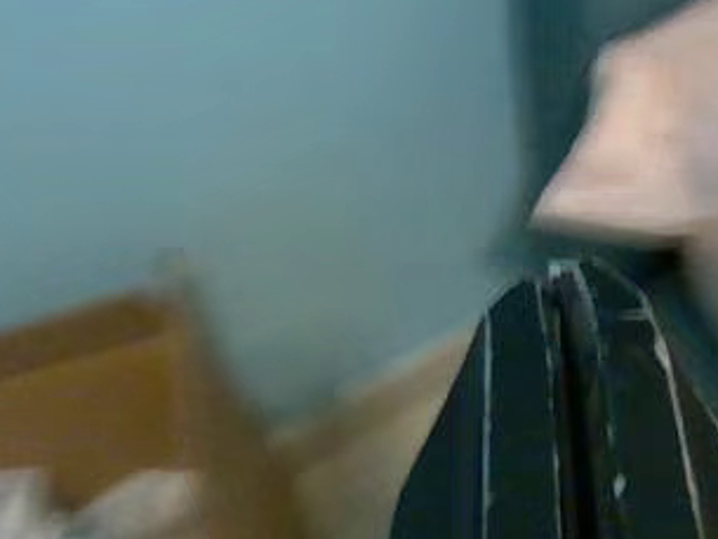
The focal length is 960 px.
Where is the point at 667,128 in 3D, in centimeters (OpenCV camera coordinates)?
(17.0, -7.8, 51.7)

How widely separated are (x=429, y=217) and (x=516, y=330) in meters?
0.71

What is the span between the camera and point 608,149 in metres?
0.53

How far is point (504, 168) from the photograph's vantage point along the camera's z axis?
0.79 meters

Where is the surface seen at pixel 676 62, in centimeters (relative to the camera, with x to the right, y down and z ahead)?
(17.5, -11.5, 51.4)

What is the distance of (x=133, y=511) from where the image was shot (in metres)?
0.81

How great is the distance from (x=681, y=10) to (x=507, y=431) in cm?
51.4

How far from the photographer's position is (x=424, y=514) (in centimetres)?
7.5

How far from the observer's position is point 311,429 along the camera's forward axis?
933 millimetres

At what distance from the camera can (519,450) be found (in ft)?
0.25

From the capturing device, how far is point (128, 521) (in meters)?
0.81

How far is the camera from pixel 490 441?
0.08 m

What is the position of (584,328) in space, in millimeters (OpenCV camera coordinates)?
(20, 5, 85)

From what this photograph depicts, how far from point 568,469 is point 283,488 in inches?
30.84

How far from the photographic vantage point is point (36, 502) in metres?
0.77
